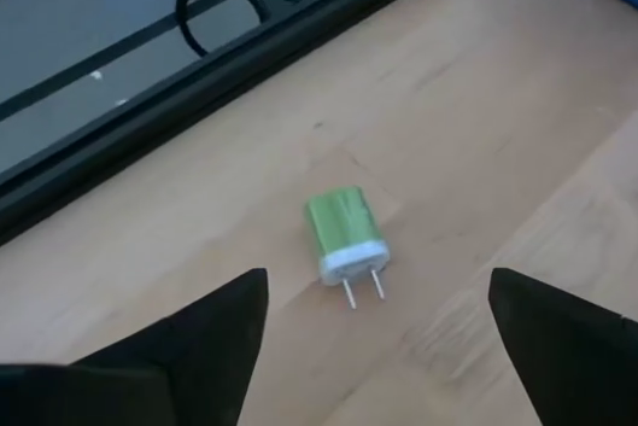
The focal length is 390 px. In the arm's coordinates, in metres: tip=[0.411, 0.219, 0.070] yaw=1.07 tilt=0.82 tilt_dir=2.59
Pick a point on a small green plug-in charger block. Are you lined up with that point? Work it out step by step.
Small green plug-in charger block: at (352, 245)
Where the gripper would land, going straight down: (356, 330)
Offset right in the picture ≈ -0.004 m
Offset up in the picture ≈ 0.028 m
Picture right, in the arm's axes = (cos(yaw), sin(yaw)) = (cos(1.07), sin(1.07)) = (0.480, 0.877)
Picture up, in the arm's axes = (-sin(yaw), cos(yaw)) = (-0.877, 0.480)
Move = offset right × picture right + offset up × picture up = -0.004 × (0.480, 0.877) + 0.028 × (-0.877, 0.480) = (-0.026, 0.010) m
Goal = tip + move = (0.411, 0.219) + (-0.026, 0.010) = (0.385, 0.229) m
Distance to move = √((-0.026)² + 0.010²) = 0.028 m
Lined up (within 0.02 m)? 0.028 ≥ 0.02, so no
